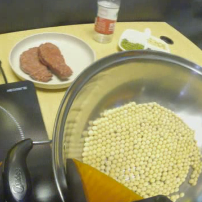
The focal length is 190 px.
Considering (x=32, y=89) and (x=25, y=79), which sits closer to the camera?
(x=32, y=89)

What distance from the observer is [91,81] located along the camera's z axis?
0.20 m

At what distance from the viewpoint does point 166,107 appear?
28.7cm

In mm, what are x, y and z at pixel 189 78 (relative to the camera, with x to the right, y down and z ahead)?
(149, -34, 271)

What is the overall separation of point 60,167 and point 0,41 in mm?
488

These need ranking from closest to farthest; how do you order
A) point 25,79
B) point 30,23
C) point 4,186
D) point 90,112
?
1. point 4,186
2. point 90,112
3. point 25,79
4. point 30,23

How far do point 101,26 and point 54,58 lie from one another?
7.19 inches

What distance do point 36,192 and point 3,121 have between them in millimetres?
139

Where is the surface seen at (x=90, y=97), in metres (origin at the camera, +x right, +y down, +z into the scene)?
(-0.013, -0.005, 0.213)

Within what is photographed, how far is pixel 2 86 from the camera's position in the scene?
296 mm

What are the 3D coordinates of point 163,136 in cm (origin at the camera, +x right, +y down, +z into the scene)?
(9.5, 6.0, 25.6)

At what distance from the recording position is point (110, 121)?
24.5 centimetres

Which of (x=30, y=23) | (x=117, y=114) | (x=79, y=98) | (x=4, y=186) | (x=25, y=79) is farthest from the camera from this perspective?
(x=30, y=23)

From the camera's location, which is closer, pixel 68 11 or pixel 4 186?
pixel 4 186

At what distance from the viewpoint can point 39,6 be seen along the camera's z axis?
46.4 centimetres

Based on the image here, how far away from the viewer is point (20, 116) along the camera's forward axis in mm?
269

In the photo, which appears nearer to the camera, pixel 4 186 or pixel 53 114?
pixel 4 186

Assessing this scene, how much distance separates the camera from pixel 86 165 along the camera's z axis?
14.3cm

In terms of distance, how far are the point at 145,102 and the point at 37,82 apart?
223mm

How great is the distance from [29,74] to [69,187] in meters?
0.34

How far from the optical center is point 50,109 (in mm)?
352

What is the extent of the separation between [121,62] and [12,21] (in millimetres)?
433

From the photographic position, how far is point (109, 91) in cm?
24.3
